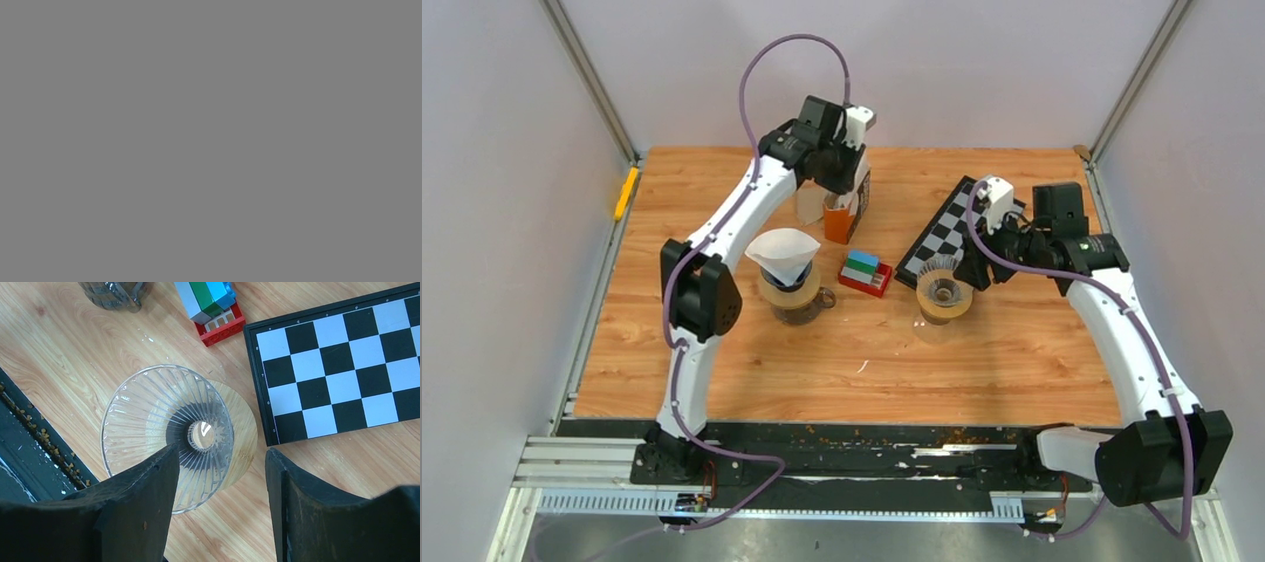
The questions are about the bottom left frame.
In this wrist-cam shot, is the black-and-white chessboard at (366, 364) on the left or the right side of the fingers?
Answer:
Right.
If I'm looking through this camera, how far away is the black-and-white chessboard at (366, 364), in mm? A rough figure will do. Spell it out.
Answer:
Three hundred millimetres.
